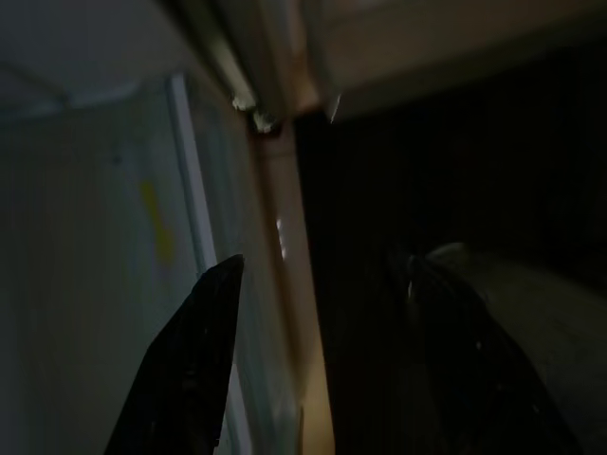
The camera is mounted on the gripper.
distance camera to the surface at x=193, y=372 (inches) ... 2.8
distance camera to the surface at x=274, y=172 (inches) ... 28.8
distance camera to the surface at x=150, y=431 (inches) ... 2.4
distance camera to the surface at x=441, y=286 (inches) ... 3.6
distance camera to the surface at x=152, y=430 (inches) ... 2.5
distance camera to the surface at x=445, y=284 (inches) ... 3.5
